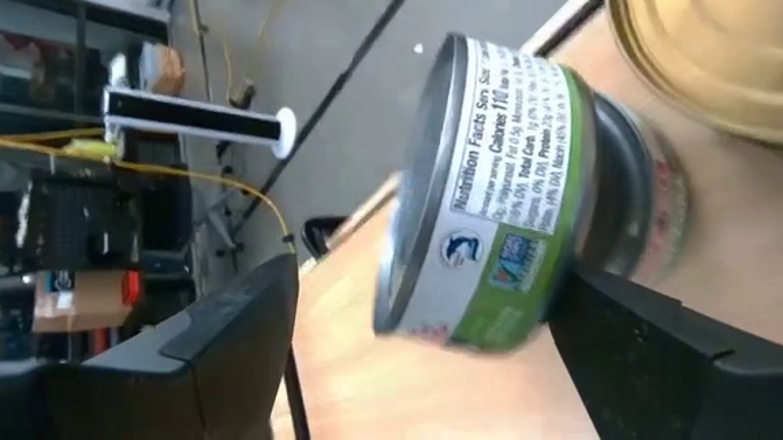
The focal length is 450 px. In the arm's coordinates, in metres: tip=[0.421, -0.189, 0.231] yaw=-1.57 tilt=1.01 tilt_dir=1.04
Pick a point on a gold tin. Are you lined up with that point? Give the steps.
Gold tin: at (709, 4)
Going straight down, the gripper lands at: (426, 271)
Offset right in the image: about 0.051 m
Offset up in the image: about 0.058 m
Image right, in the arm's axes = (cos(yaw), sin(yaw)) = (cos(-1.57), sin(-1.57)) = (0.001, -1.000)
Image up, in the arm's axes = (-sin(yaw), cos(yaw)) = (1.000, 0.001)
Move = offset right * image right + offset up * image up = 0.051 * (0.001, -1.000) + 0.058 * (1.000, 0.001) = (0.058, -0.051) m
Goal = tip + move = (0.421, -0.189) + (0.058, -0.051) = (0.479, -0.240) m
Distance to move = sqrt(0.058^2 + (-0.051)^2) = 0.077 m
Lined up (within 0.02 m)? 0.077 >= 0.02, so no
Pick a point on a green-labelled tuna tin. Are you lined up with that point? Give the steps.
Green-labelled tuna tin: at (498, 189)
Going straight down, the gripper lands at: (426, 271)
Offset right in the image: about 0.025 m
Offset up in the image: about 0.018 m
Image right, in the arm's axes = (cos(yaw), sin(yaw)) = (cos(-1.57), sin(-1.57)) = (0.001, -1.000)
Image up, in the arm's axes = (-sin(yaw), cos(yaw)) = (1.000, 0.001)
Move = offset right * image right + offset up * image up = 0.025 * (0.001, -1.000) + 0.018 * (1.000, 0.001) = (0.018, -0.025) m
Goal = tip + move = (0.421, -0.189) + (0.018, -0.025) = (0.439, -0.214) m
Distance to move = sqrt(0.018^2 + (-0.025)^2) = 0.031 m
Lined up (within 0.02 m)? 0.031 >= 0.02, so no
